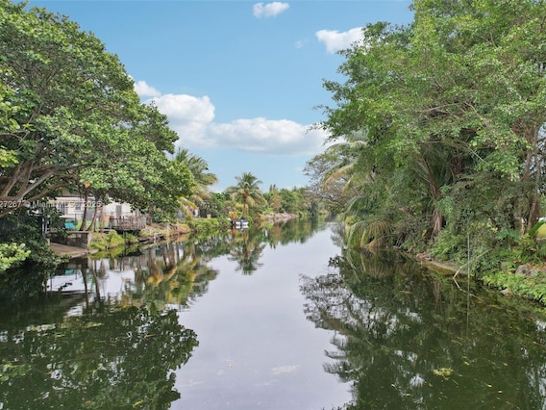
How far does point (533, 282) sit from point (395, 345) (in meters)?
5.66

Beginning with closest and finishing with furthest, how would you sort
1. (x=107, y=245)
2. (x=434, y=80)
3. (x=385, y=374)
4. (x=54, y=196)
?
(x=385, y=374) < (x=434, y=80) < (x=54, y=196) < (x=107, y=245)

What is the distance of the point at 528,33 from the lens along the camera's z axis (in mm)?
8682

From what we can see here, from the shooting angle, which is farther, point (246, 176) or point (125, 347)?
point (246, 176)

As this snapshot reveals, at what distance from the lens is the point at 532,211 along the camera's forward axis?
37.7 ft

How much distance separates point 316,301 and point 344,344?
3408 millimetres

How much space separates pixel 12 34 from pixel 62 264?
36.2 ft

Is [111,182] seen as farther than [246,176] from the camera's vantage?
No

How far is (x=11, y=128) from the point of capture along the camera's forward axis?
297 inches

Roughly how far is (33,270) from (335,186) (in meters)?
24.1

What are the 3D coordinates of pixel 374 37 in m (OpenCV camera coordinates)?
(4.22, -6.96, 15.40)

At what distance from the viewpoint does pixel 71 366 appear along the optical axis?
6.01 meters

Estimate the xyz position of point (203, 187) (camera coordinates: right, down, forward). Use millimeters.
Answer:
(-7366, -1885, 40024)

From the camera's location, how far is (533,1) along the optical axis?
31.0ft

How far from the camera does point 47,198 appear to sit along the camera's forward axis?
16.4 metres

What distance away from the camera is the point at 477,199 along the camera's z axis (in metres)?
12.3

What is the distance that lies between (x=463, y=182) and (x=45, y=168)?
44.1ft

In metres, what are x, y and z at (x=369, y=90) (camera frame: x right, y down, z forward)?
(3.46, -4.07, 13.29)

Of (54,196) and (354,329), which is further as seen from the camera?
(54,196)

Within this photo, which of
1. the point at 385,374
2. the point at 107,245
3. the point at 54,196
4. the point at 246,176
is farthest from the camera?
the point at 246,176

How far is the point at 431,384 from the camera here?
520 cm

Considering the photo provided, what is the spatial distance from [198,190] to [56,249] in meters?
18.6

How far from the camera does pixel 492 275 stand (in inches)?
454
